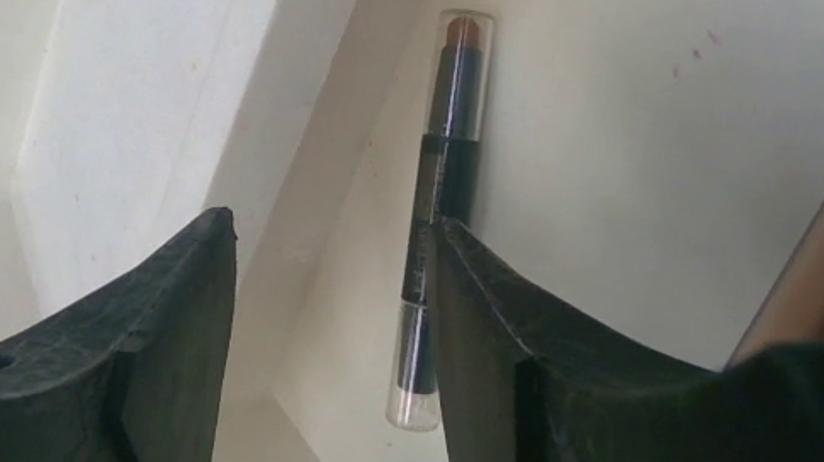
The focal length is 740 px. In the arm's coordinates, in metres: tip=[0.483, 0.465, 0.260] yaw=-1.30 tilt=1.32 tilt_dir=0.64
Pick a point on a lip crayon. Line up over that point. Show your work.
Lip crayon: pixel (459, 85)
Where the gripper would land: (563, 255)
Gap right in the image ≈ -0.021 m
Gap up in the image ≈ 0.049 m
Image right, in the arm's axes = (cos(yaw), sin(yaw)) = (cos(-1.30), sin(-1.30)) = (0.267, -0.964)
Image up, in the arm's axes = (-sin(yaw), cos(yaw)) = (0.964, 0.267)
Move = gap right · image right + gap up · image up = -0.021 · (0.267, -0.964) + 0.049 · (0.964, 0.267) = (0.042, 0.033) m
Target = tip + move = (0.483, 0.465) + (0.042, 0.033) = (0.525, 0.498) m
Distance to move = √(0.042² + 0.033²) = 0.053 m
Lined up already (within 0.02 m)? 0.053 ≥ 0.02, so no
